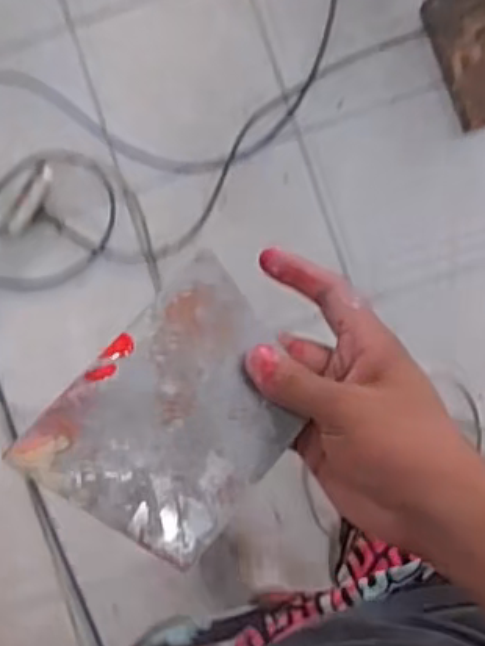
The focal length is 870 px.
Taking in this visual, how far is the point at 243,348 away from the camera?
43.5cm

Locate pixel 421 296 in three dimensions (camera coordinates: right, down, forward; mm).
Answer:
(295, -40, 1488)

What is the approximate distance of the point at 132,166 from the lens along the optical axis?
4.977 ft

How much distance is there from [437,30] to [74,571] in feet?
3.597

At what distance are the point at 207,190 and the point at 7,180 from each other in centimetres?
34.2

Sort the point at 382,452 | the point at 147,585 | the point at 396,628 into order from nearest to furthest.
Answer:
the point at 382,452 < the point at 396,628 < the point at 147,585

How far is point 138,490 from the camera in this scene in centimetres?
39.8

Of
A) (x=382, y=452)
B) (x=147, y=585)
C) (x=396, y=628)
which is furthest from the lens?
(x=147, y=585)

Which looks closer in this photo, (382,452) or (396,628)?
(382,452)

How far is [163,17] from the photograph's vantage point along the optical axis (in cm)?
153.2

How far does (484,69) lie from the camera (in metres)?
1.531

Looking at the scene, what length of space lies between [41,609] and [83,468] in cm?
116.6

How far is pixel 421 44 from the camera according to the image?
152.3cm

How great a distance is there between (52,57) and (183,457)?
127.8 cm

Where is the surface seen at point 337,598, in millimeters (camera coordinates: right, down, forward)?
(76, 223, 695)

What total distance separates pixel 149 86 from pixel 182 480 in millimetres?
1224

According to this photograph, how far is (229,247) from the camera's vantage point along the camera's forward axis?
1.497 m

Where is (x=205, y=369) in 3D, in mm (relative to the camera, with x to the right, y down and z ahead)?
(-19, 24, 426)

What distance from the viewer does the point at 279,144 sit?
4.957ft

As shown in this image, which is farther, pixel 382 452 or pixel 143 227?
pixel 143 227

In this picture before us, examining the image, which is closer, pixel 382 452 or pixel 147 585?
pixel 382 452

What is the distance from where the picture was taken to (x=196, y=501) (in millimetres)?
407

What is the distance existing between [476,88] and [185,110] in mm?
487
